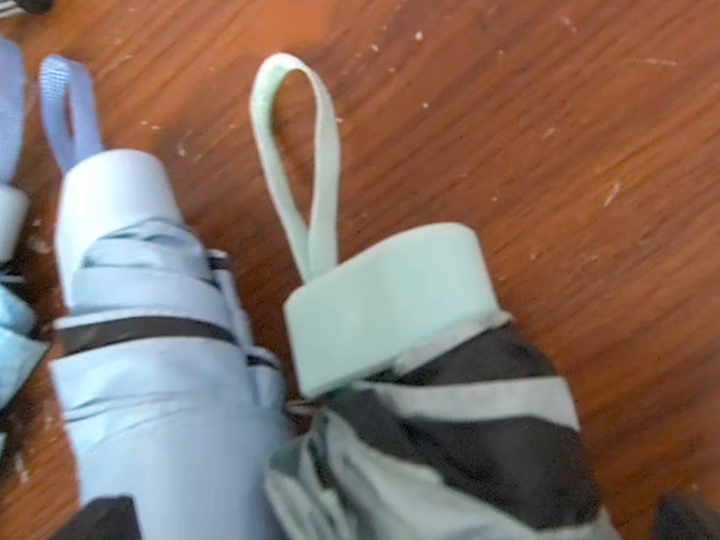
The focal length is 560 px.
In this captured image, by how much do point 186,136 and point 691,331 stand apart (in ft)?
0.55

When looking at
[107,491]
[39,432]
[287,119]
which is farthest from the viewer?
[39,432]

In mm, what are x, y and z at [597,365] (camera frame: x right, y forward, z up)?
(59, 141, -21)

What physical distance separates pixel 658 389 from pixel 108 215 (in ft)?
0.49

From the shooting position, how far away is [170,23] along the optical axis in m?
0.21

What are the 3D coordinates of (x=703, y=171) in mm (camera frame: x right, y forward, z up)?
(84, 134, 23)

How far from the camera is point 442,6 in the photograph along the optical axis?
16.5 cm

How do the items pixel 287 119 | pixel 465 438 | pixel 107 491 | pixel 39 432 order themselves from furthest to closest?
1. pixel 39 432
2. pixel 287 119
3. pixel 107 491
4. pixel 465 438

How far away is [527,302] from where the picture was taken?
5.84 inches

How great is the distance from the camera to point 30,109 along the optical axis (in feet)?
0.77

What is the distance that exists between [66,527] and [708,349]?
0.13m

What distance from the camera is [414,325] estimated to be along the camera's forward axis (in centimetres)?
12.4

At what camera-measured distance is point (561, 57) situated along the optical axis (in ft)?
0.49

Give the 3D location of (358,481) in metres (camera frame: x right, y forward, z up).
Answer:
(0.000, 0.113, -0.038)

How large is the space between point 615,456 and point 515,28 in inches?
4.29

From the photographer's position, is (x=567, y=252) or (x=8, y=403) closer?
(x=567, y=252)

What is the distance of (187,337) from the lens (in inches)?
5.56

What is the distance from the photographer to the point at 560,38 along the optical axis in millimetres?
150

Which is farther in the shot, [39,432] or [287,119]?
[39,432]

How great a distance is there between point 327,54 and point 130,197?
0.247ft

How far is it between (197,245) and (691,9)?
0.473 ft

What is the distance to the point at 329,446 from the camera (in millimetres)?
118

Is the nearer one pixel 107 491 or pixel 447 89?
pixel 107 491
